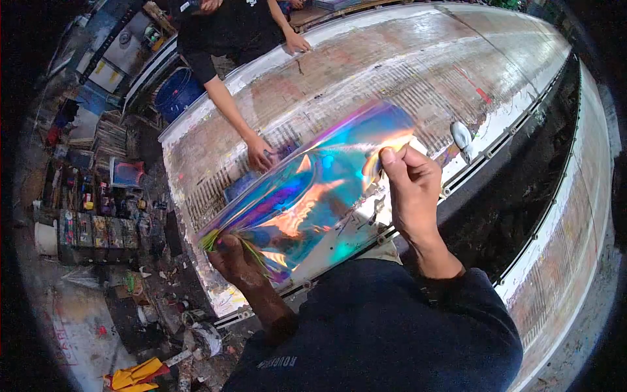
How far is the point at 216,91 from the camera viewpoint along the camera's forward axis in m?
0.635

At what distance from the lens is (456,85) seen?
0.702 meters

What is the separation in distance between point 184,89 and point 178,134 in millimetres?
483

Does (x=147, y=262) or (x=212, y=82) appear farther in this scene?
(x=147, y=262)

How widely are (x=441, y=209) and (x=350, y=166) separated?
1358 mm

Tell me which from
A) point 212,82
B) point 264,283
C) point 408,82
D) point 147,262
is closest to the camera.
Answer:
point 264,283

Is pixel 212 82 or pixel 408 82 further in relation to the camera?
pixel 408 82

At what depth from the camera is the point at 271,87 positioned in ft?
2.875

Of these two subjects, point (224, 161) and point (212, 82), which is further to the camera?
point (224, 161)

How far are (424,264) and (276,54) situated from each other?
3.953 ft

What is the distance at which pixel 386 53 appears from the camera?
792 millimetres

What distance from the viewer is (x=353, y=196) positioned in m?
0.241

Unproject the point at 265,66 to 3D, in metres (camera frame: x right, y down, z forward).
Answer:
(-0.308, -0.755, 0.908)

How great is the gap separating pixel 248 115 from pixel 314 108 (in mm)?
338

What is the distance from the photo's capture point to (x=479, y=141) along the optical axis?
637 mm

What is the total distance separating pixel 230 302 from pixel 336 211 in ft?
2.480

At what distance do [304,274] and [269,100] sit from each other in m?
0.793

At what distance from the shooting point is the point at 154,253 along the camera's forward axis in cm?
163.2

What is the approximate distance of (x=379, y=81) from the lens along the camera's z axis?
2.533ft

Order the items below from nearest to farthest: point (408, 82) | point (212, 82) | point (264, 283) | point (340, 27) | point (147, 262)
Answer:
point (264, 283), point (212, 82), point (408, 82), point (340, 27), point (147, 262)

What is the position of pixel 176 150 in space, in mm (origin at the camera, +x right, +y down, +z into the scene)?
(-840, -296, 926)

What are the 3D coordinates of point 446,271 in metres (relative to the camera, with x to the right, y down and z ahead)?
(0.207, 0.114, 0.268)

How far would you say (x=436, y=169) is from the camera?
204 millimetres
